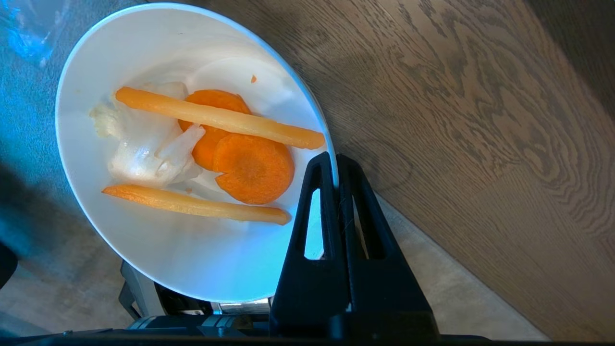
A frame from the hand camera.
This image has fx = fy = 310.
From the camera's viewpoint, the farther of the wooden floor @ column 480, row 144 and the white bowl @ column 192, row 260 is the wooden floor.
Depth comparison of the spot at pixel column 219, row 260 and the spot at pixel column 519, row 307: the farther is the spot at pixel column 519, row 307.
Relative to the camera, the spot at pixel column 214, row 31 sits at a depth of 11.4 cm.
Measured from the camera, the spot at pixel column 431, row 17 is 51.8 cm away.
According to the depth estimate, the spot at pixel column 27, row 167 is 78.5 cm from the camera.
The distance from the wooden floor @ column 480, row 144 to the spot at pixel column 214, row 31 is 65.1 cm.
